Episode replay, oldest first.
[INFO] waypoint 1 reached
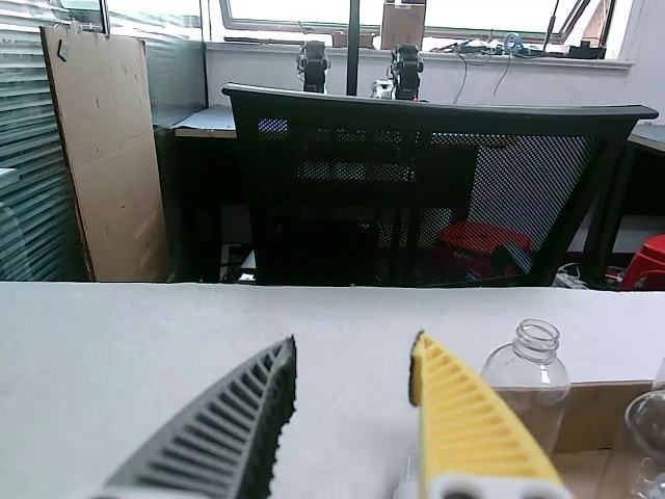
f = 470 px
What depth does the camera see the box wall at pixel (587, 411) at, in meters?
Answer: 0.279
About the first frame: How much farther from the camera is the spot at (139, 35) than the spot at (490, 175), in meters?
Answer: 0.708
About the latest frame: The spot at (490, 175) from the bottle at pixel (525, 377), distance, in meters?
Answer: 0.385
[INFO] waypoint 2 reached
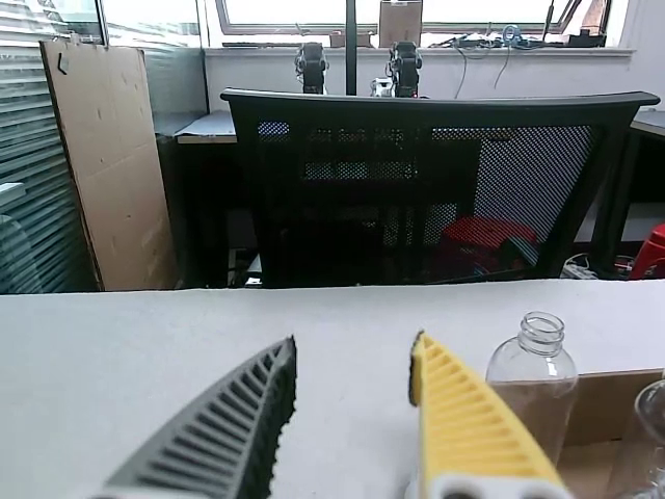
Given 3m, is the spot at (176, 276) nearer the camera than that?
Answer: Yes.
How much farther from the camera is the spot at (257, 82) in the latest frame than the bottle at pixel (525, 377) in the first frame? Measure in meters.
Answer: 1.693
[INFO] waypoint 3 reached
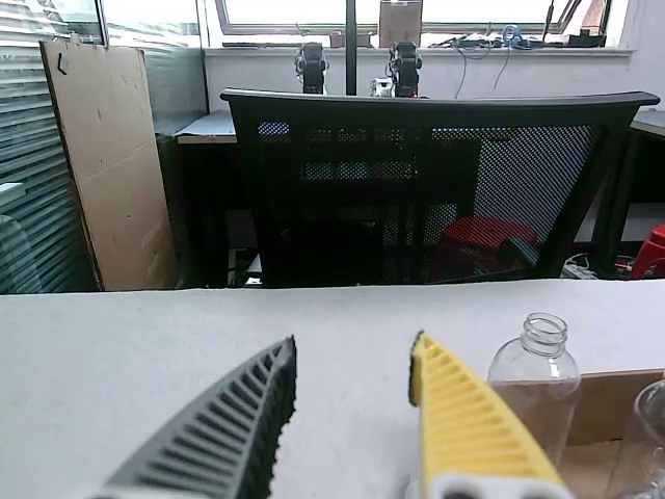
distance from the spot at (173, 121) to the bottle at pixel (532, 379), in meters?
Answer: 1.629
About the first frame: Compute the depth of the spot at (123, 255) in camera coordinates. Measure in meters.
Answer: 1.125
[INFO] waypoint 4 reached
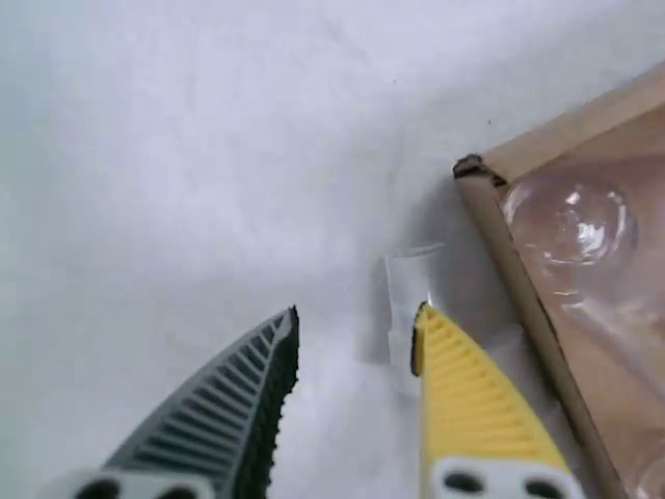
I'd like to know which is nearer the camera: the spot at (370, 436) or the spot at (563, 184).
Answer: spot at (563, 184)
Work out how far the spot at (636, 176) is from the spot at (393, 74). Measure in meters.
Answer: 0.075
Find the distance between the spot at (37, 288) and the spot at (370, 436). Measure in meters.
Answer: 0.122
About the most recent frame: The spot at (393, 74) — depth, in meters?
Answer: 0.141
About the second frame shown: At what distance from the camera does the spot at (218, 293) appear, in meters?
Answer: 0.475
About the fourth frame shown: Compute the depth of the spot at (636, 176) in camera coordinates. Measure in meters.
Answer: 0.131
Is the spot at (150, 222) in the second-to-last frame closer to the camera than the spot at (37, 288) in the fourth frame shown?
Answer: No.
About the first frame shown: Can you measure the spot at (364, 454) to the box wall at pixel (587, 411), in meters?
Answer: 0.136
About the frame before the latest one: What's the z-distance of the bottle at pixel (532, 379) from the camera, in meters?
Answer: 0.214
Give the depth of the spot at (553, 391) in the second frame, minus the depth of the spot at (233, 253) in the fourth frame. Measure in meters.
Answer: 0.065
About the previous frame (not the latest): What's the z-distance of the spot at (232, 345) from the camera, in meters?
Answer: 0.399
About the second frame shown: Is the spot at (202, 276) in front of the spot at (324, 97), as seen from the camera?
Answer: No.
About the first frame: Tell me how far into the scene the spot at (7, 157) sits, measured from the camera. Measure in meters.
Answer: 0.867
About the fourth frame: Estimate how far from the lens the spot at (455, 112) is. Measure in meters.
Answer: 0.142
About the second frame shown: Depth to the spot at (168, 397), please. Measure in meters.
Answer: 0.337
